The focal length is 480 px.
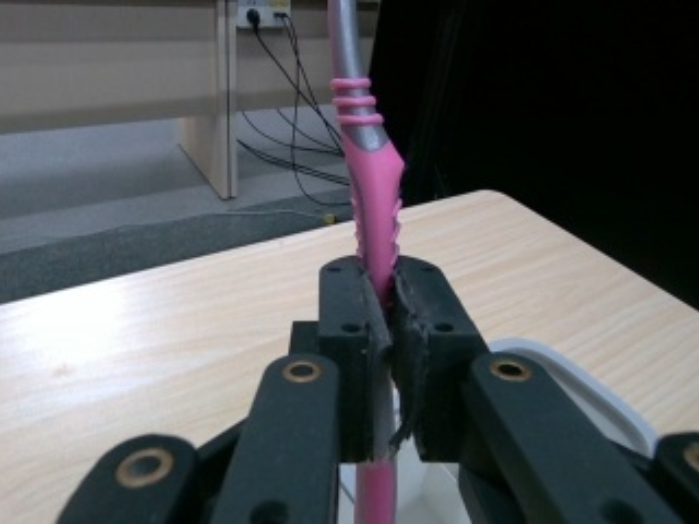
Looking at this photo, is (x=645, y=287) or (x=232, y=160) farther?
(x=232, y=160)

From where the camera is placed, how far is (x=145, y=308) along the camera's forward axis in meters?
0.358

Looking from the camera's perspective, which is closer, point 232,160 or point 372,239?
point 372,239

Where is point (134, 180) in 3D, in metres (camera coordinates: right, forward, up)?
(-0.799, 1.737, 0.305)

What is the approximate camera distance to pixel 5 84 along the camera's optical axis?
3.891 ft

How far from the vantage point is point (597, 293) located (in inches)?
17.86

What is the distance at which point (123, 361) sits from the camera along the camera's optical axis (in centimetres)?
31.7

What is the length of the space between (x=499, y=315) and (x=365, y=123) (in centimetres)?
34.6

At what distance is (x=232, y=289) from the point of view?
390 millimetres

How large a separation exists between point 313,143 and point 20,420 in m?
1.980

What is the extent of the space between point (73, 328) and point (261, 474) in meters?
0.339

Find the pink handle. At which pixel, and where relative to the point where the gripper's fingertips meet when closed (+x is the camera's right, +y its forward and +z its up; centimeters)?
[374, 208], offset (-0.2, -1.9, 1.8)

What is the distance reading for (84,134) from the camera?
6.518 ft

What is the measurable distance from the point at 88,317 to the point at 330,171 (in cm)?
171.2

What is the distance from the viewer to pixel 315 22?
156.8 centimetres

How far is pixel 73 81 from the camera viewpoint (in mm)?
1266

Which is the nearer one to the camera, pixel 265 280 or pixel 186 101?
pixel 265 280

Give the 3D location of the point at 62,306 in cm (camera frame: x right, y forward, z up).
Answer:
(-21.6, 34.9, -3.4)
